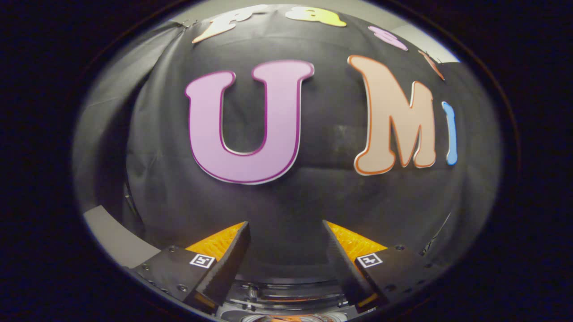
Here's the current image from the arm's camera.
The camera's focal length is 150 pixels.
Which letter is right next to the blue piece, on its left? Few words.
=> the orange-tan letter M
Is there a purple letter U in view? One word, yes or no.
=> Yes
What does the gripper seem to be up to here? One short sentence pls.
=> It seems to be picking up or arranging letter cutouts on a dark cloth.
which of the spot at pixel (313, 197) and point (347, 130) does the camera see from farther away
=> the spot at pixel (313, 197)
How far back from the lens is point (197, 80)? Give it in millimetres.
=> 262 mm
